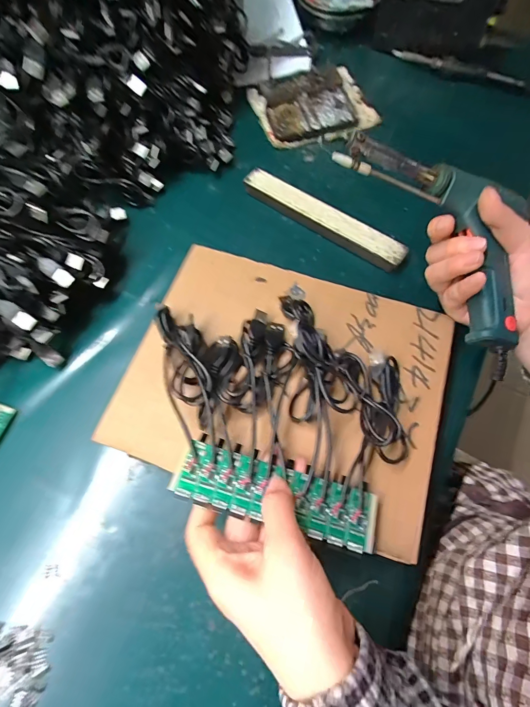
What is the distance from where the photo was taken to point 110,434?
290mm

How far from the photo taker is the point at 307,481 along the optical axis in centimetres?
25.8

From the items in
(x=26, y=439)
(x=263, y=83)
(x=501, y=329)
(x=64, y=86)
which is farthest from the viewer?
(x=263, y=83)

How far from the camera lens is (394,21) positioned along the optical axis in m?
0.495

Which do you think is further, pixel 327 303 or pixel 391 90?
pixel 391 90

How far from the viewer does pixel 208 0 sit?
1.333 feet

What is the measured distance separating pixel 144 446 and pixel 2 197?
0.805 feet

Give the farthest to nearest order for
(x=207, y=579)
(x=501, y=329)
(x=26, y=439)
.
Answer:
(x=26, y=439)
(x=501, y=329)
(x=207, y=579)

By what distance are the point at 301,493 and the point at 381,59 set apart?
626mm

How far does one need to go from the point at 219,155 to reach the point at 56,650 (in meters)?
0.504

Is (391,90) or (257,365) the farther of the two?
(391,90)

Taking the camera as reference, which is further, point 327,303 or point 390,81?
point 390,81

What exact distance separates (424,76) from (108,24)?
422 mm

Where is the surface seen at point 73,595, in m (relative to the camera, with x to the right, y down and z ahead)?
(-0.149, 0.188, 0.277)

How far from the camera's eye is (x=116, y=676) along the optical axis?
10.01 inches

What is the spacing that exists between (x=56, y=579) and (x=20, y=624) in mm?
35

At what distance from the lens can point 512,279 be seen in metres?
0.300

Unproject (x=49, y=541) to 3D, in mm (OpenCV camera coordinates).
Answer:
(-175, 153, 292)

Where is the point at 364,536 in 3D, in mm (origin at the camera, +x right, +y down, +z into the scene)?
(67, 124, 242)

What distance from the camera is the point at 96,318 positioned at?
0.373 meters

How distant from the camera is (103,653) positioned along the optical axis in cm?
26.0

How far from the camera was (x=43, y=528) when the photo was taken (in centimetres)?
29.6

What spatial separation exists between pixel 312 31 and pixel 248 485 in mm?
660
